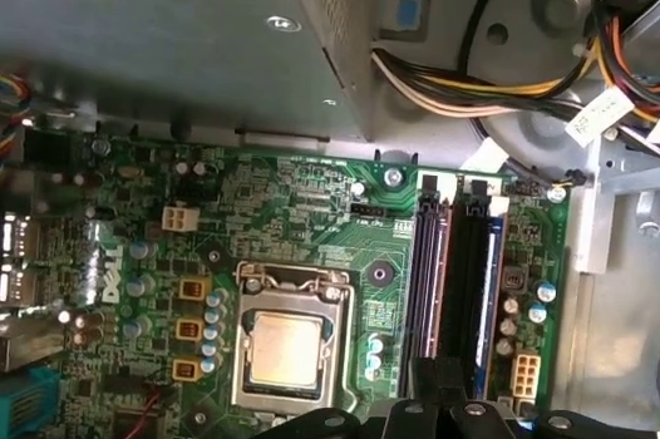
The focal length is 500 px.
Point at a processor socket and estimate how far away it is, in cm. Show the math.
Pixel: (292, 326)
Edge pixels: (284, 415), (297, 266)
Span in pixels = sqrt((297 - 284)^2 + (415 - 266)^2) = 150 px
True span ≈ 6.8 cm
Distance = focal length * true span / span in pixels = 500 * 6.8 / 150 = 22.7 cm
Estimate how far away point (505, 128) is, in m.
0.228
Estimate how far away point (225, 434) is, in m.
0.227
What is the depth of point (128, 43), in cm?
11.3
